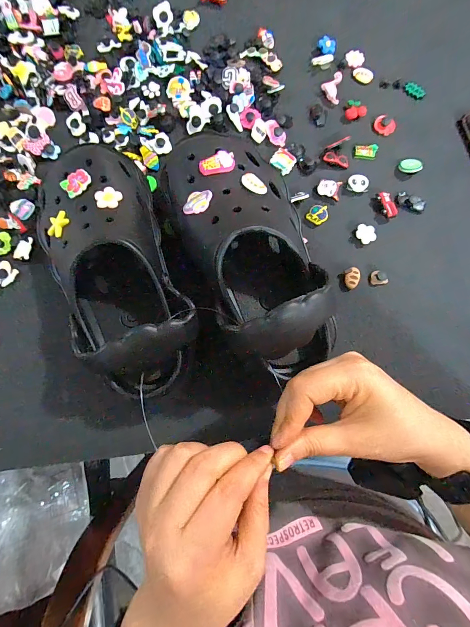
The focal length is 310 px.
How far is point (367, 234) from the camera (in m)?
0.359
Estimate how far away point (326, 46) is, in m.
0.408
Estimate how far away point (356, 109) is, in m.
0.391
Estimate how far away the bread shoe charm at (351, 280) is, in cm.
35.4
